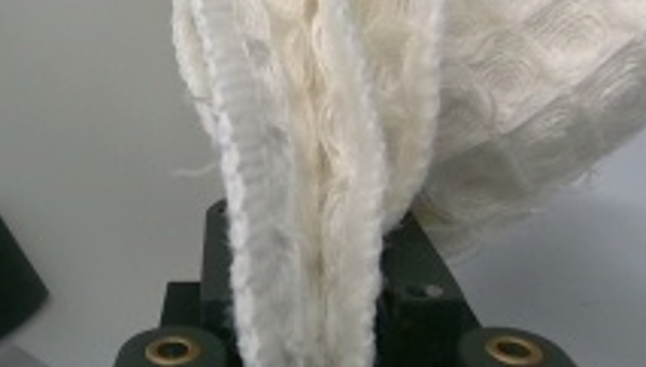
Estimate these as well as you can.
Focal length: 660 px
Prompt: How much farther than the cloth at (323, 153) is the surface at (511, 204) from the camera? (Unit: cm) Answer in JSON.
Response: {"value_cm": 3.7}

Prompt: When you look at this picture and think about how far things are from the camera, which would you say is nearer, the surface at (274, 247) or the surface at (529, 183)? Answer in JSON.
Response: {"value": "surface at (274, 247)"}

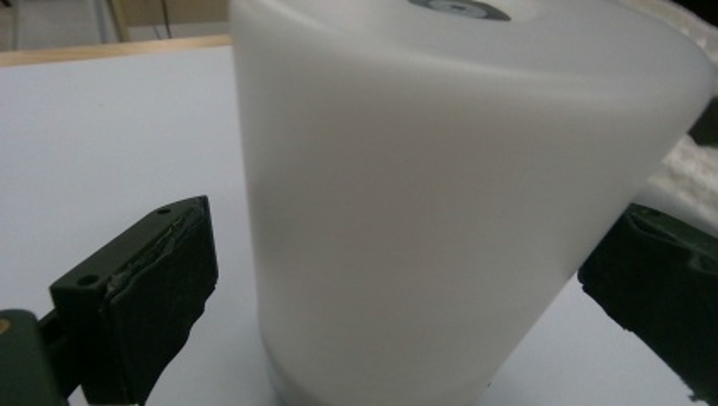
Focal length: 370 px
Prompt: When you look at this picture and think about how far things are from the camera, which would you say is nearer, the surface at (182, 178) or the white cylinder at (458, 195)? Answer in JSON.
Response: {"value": "white cylinder at (458, 195)"}

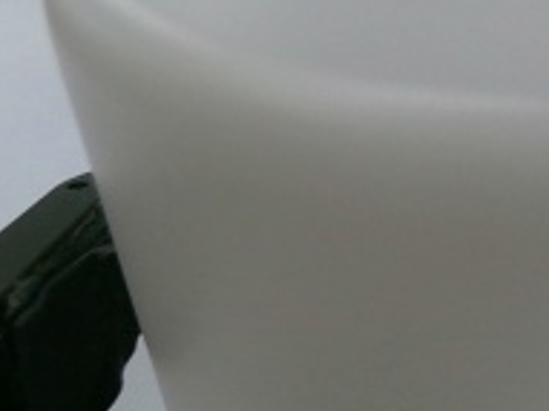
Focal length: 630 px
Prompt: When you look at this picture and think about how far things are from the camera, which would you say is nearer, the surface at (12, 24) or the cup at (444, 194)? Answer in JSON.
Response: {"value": "cup at (444, 194)"}

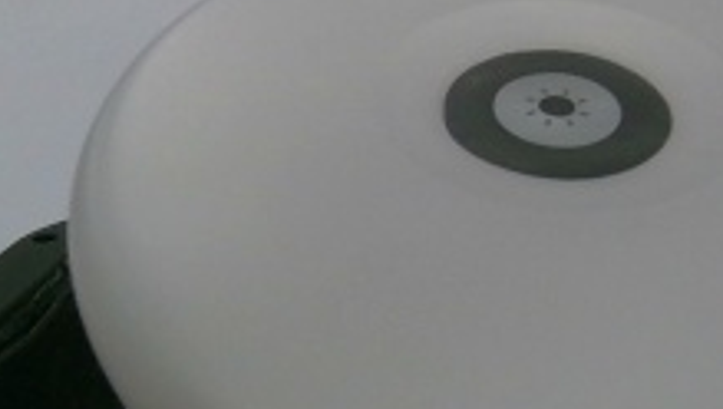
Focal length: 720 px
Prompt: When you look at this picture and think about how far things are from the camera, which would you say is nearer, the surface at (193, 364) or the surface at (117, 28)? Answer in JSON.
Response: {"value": "surface at (193, 364)"}

